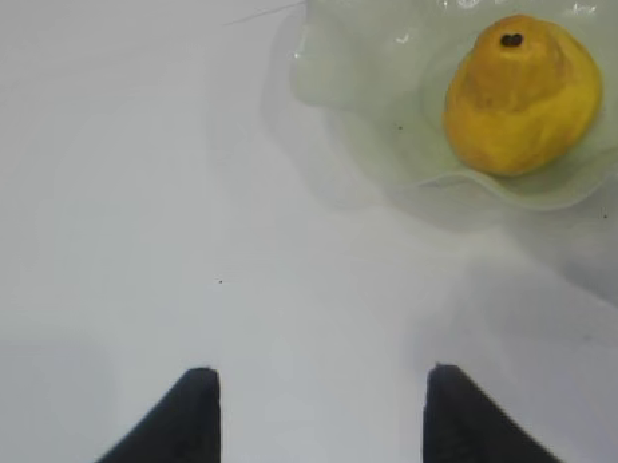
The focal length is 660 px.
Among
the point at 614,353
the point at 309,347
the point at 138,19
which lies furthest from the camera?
the point at 138,19

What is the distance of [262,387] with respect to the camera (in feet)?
1.028

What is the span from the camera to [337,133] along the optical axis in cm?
38.2

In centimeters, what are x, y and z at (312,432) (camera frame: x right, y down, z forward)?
(0.2, 9.1, 29.8)

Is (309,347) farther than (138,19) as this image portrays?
No

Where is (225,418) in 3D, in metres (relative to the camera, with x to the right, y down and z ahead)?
(-0.039, 0.088, 0.309)

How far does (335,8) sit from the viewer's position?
36.7 centimetres

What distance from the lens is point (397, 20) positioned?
0.390m

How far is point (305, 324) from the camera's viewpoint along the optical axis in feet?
1.067

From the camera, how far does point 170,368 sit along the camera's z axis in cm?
32.8

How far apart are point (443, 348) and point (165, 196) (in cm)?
18.2

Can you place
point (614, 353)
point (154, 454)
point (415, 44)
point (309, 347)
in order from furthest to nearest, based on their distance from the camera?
1. point (415, 44)
2. point (309, 347)
3. point (614, 353)
4. point (154, 454)

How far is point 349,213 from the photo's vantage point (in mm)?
353

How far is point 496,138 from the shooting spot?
0.306 metres

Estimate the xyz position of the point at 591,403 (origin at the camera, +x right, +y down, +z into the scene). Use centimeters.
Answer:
(12.0, 7.3, 28.0)

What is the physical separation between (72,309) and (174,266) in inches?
2.34

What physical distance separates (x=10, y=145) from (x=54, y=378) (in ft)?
0.565

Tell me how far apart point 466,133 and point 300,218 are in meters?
0.099

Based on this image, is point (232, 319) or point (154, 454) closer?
point (154, 454)

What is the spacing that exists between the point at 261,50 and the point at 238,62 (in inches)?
0.66

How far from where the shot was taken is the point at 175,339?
1.102 feet

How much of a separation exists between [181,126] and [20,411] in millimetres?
186

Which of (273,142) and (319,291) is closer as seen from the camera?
(319,291)
